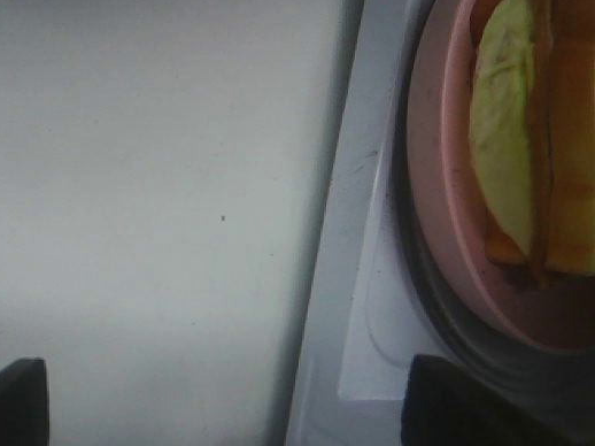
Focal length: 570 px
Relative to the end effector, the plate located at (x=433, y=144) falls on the right.
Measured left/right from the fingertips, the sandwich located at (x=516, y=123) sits 130 mm right.
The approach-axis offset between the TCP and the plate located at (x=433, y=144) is 114 mm.
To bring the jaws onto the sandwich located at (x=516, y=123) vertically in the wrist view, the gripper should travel 33 mm up.
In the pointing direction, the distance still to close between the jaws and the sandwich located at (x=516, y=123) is 153 mm.
